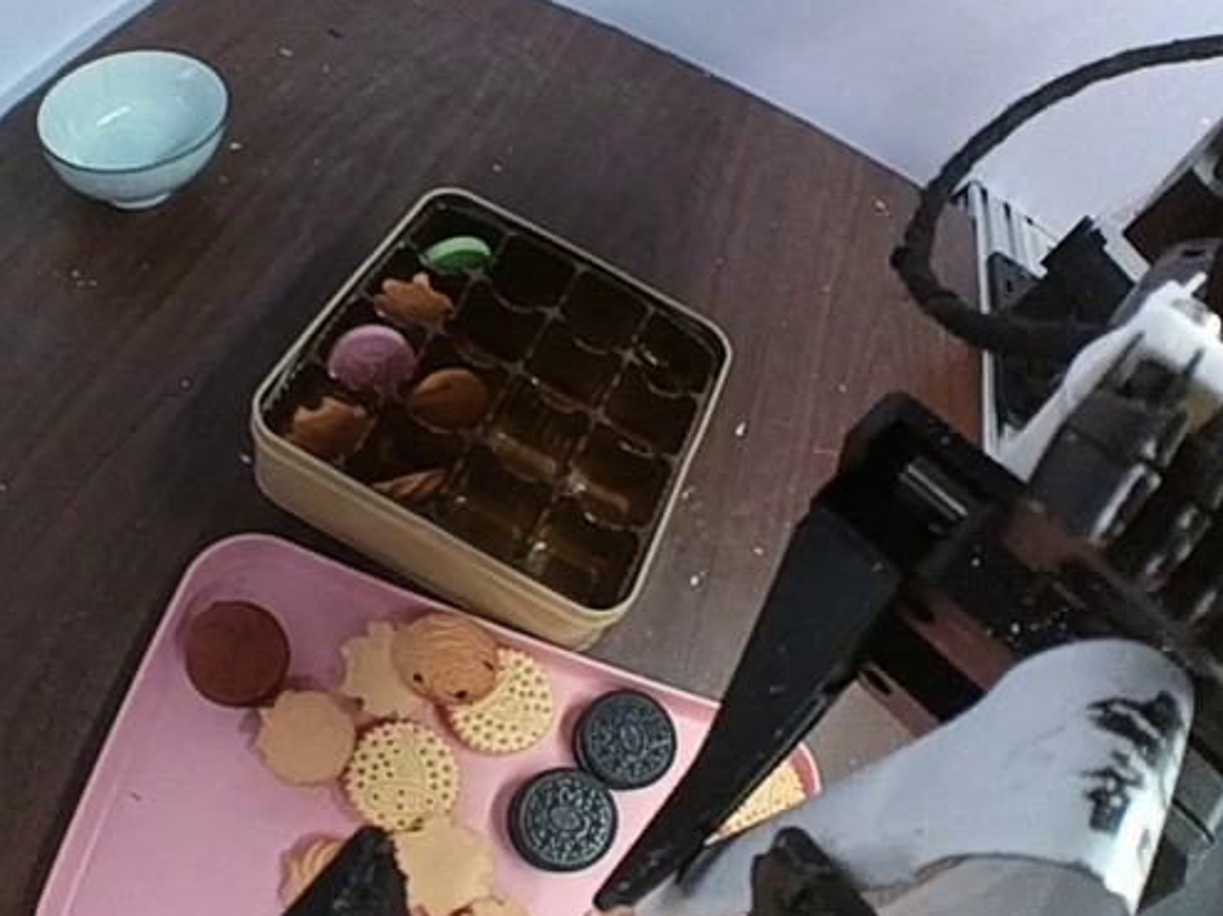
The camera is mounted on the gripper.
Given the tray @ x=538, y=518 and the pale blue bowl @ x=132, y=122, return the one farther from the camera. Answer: the pale blue bowl
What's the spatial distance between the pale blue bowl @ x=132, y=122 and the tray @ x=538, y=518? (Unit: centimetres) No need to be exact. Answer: roughly 34cm
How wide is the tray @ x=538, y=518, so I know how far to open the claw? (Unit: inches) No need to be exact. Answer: roughly 7in
